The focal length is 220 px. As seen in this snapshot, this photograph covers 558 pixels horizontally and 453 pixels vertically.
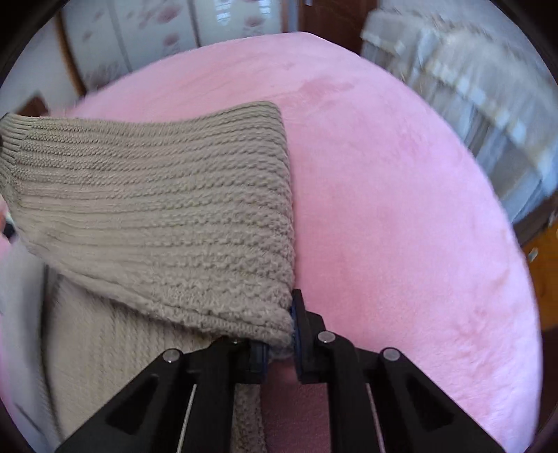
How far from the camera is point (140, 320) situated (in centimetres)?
11.1

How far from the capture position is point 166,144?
181mm

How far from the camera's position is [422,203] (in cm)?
16.8

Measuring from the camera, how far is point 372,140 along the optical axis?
0.211 m

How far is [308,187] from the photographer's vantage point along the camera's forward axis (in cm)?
17.7

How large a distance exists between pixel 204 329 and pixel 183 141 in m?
0.180

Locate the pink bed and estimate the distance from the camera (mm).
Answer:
[400,208], 165 mm

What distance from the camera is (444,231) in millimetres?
154

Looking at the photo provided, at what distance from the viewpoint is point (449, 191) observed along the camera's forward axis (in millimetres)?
176

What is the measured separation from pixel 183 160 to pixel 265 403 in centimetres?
19.8

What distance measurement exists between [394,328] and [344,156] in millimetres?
164

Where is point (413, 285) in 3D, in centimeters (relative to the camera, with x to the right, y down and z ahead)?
(9.9, 3.4, 13.4)

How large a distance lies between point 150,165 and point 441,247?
0.276 metres

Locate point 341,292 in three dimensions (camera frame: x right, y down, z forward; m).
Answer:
(0.040, 0.036, 0.135)

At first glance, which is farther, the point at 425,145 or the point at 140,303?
the point at 425,145

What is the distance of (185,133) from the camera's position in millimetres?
188

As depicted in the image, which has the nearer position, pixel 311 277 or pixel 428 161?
pixel 311 277

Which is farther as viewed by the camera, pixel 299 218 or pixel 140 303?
pixel 299 218
